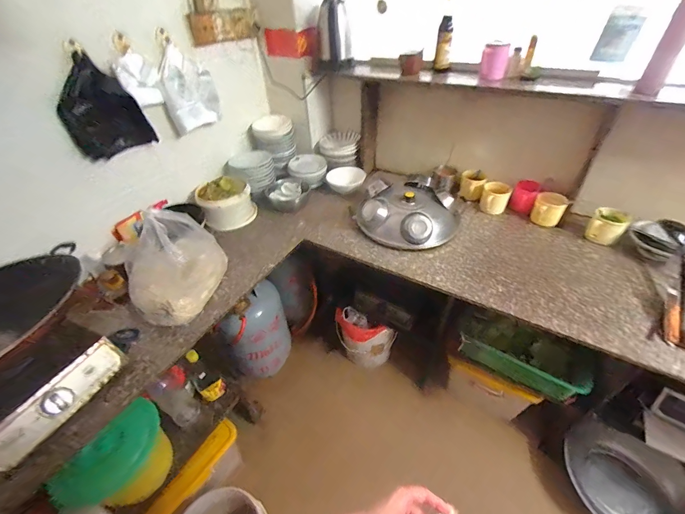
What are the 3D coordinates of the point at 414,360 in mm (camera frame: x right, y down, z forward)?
(342, 491, 1488)

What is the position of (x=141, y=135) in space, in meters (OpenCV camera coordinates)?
(-0.654, -0.396, 1.020)

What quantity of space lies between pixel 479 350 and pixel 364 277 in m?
0.603

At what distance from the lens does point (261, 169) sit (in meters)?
1.270

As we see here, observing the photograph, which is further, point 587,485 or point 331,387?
point 331,387

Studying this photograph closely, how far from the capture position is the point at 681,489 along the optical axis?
3.383 feet

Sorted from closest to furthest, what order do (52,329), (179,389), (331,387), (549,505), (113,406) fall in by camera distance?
(113,406) → (52,329) → (179,389) → (549,505) → (331,387)

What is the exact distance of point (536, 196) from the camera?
1.149 metres

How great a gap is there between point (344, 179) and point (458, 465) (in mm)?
1364

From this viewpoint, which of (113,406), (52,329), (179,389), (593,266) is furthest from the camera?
(179,389)

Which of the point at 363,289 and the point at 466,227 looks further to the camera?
the point at 363,289

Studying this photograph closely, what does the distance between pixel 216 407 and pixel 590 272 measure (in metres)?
1.354

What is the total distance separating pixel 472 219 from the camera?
1.186 m

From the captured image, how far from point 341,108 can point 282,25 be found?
41.0 cm

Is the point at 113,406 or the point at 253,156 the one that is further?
the point at 253,156

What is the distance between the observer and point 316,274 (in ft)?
5.110

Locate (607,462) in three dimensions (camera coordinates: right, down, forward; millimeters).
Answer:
(973, 756, 1151)

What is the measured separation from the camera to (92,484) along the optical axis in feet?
2.396

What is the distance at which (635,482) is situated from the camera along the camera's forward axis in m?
1.104

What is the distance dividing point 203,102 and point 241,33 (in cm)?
32.8

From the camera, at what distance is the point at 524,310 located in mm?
873

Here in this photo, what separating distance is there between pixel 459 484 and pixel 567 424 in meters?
0.523

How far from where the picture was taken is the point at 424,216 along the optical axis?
1078 mm
